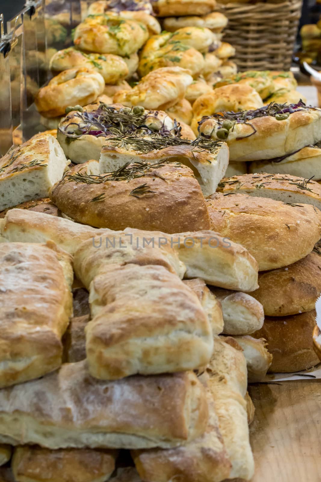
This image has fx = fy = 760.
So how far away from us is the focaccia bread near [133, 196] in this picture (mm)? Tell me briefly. The camera sees the focaccia bread near [133, 196] at a depth of 1074 millimeters.
